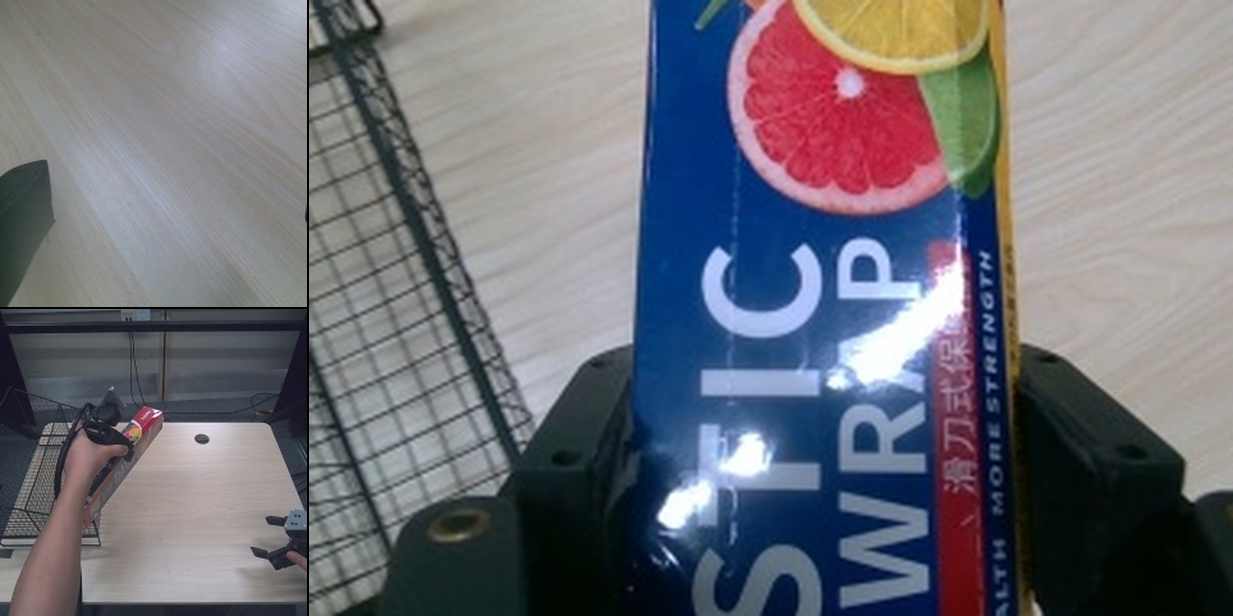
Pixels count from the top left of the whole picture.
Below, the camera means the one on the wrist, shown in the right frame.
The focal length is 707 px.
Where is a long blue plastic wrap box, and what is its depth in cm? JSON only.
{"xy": [822, 368], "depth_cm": 8.4}
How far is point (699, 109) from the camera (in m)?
0.091
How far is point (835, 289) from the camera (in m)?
0.086
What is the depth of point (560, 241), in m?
0.307
